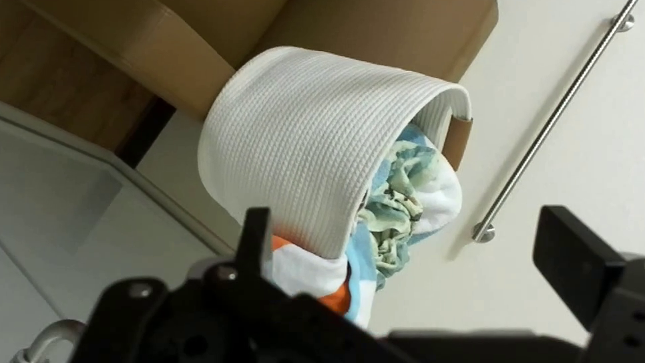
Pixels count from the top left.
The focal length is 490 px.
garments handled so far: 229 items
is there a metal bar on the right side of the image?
Yes, a shiny metal bar runs diagonally on the right side.
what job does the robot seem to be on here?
It looks like a laundry task, with fabric items being moved into or out of a soft basket.
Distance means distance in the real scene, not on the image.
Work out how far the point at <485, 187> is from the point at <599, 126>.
Roughly 28.8 cm.
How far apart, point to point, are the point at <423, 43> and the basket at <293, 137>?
Roughly 54.7 cm.
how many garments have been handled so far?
229 items have been handled so far.
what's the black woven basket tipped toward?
The woven basket is white, not black, and its open end is tipped toward the lower right with cloth coming out.
